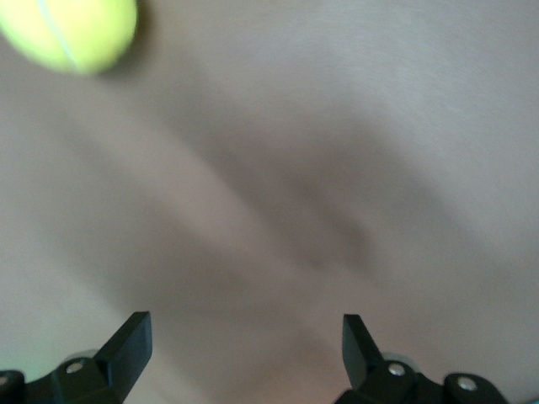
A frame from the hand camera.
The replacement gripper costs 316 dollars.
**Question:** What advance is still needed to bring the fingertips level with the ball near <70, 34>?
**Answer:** 1.8cm ahead.

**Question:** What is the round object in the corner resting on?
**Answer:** A plain greyish-beige surface

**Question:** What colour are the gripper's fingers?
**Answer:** Black

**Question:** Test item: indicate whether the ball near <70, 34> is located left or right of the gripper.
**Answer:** I'm going with left.

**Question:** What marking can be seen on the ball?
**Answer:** A pale curved line

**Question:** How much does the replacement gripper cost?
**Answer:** The replacement gripper costs 316 dollars.

